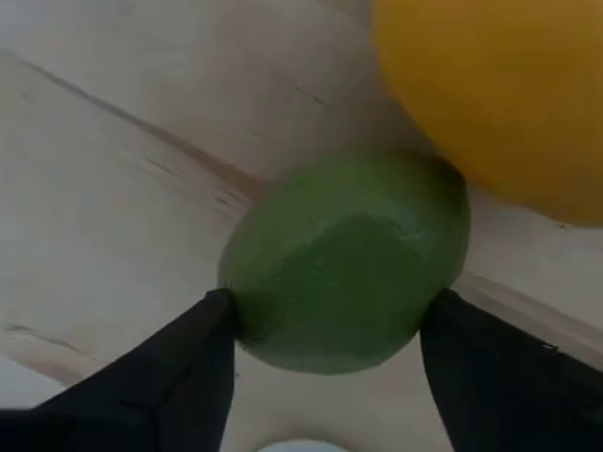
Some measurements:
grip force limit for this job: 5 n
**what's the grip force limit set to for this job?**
5 n

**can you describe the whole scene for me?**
it's a dim close-up looking down at a pale wood-grain surface, with a smooth green fruit in the middle between two black gripper fingers. a yellow-orange fruit is partly visible at the top right. the edge of something white and rounded peeks in at the bottom.

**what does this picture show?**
a green, lime-like fruit sits between two dark gripper fingers, with part of a yellow-orange fruit next to it.

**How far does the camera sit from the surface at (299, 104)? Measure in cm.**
12.4 cm

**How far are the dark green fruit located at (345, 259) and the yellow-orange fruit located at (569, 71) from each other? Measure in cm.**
4.8 cm

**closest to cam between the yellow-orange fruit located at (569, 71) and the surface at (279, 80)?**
the yellow-orange fruit located at (569, 71)

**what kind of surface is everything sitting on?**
it's a pale, wood-look surface with darker grain lines.

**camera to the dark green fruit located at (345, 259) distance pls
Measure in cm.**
9.5 cm

